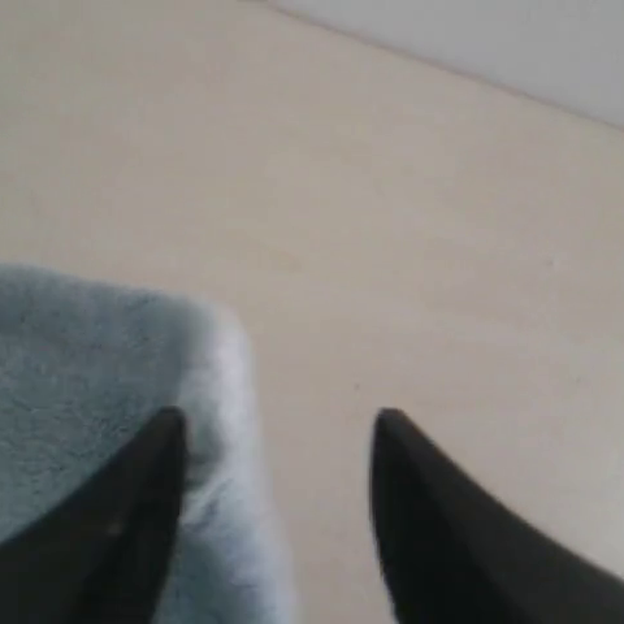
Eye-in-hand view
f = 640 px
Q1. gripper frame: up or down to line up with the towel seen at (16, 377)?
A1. down

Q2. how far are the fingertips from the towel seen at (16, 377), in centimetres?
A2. 12.3 centimetres

